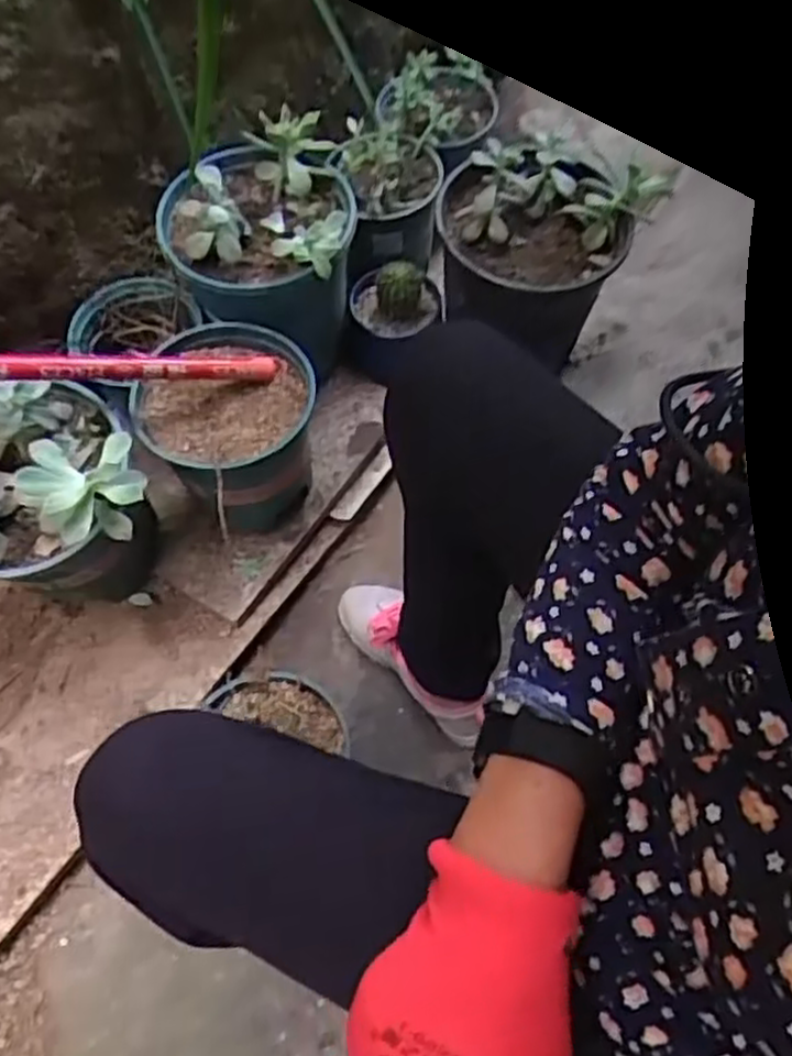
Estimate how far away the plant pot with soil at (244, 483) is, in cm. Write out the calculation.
Opposite edges: (232, 322), (232, 530)
Physical size ≈ 22.0 cm
Apparent size = 530 - 322 = 208 px
Focal length ≈ 850 px
Depth = focal length * physical size / apparent size = 850 * 22.0 / 208 = 89.9 cm
